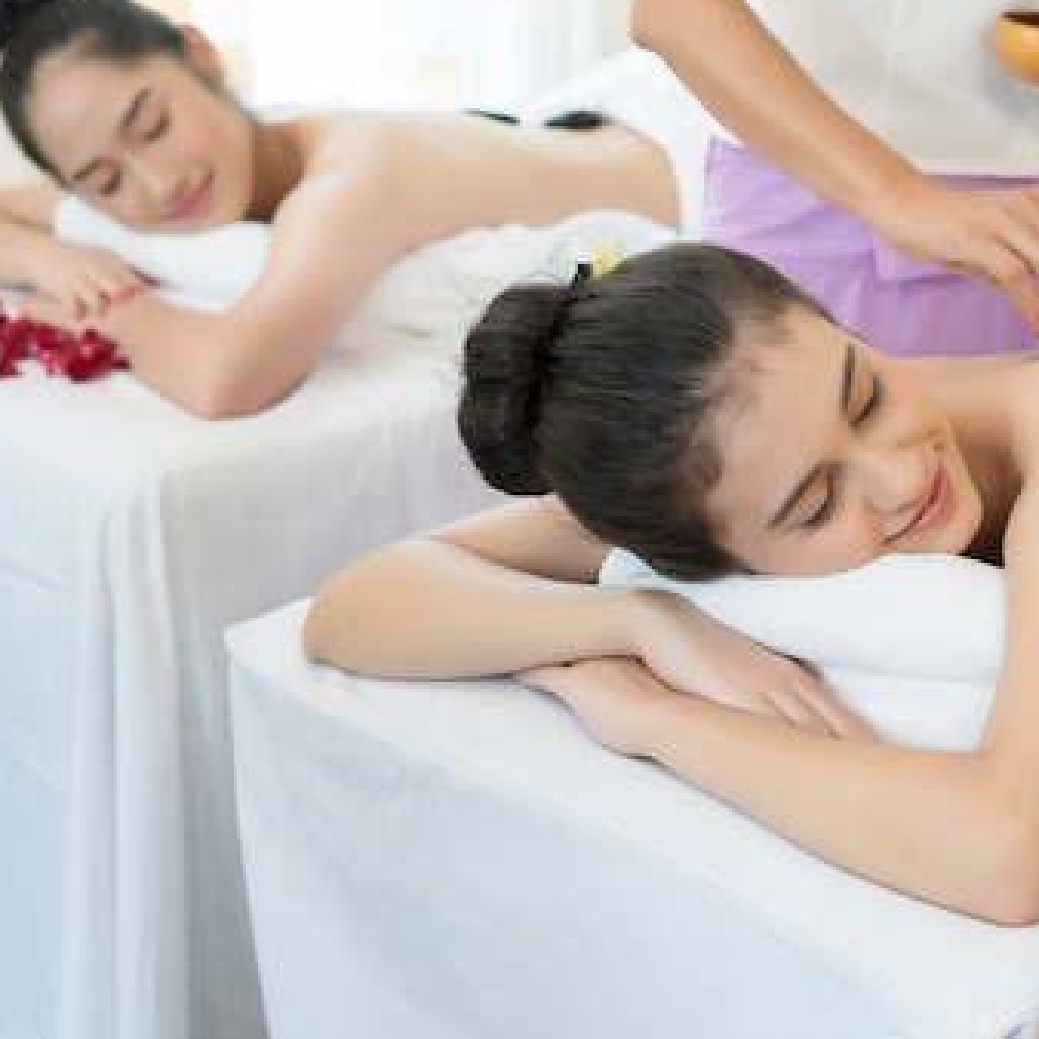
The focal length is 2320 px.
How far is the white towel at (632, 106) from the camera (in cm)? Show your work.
Opposite edges: (529, 108), (700, 232)
Physical size ≈ 24.9 cm
Apparent size = √((700 - 529)² + (232 - 108)²) = 211 px
Distance = focal length · physical size / apparent size = 2320 · 24.9 / 211 = 273.8 cm
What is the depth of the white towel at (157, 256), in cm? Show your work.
Opposite edges: (55, 233), (264, 264)
Physical size ≈ 21.2 cm
Apparent size = √((264 - 55)² + (264 - 233)²) = 211 px
Distance = focal length · physical size / apparent size = 2320 · 21.2 / 211 = 233.1 cm
